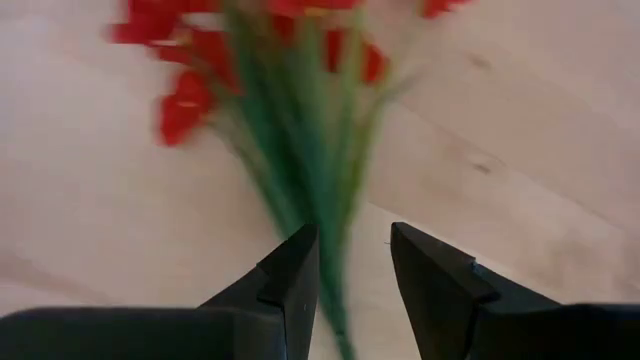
The off-center distance of the red sprig at column 291, row 110 from the gripper centerline is 0.025 metres to the left.
The TCP, moving up or down in the tool frame to center on the red sprig at column 291, row 110, needs to go 0.036 metres up.
The remaining forward travel before the fingers are even with the red sprig at column 291, row 110 is 0.056 metres.
